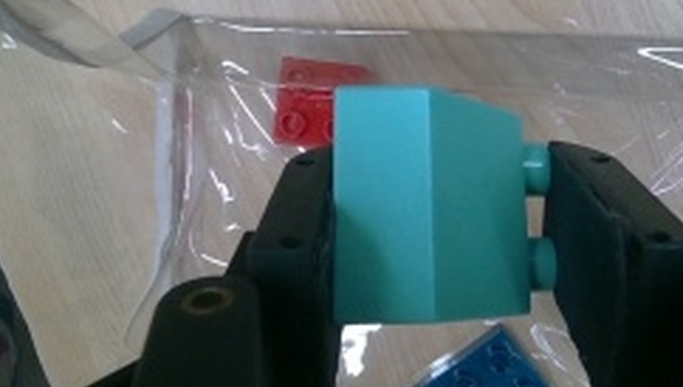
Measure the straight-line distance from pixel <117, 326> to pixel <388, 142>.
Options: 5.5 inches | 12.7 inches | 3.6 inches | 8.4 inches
8.4 inches
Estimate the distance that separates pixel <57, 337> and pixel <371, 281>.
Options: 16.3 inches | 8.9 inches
8.9 inches
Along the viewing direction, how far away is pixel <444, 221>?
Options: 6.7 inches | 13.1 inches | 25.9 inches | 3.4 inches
3.4 inches
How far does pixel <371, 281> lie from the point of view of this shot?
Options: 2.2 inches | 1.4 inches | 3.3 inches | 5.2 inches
3.3 inches
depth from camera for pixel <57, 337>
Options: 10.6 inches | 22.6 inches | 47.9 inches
10.6 inches
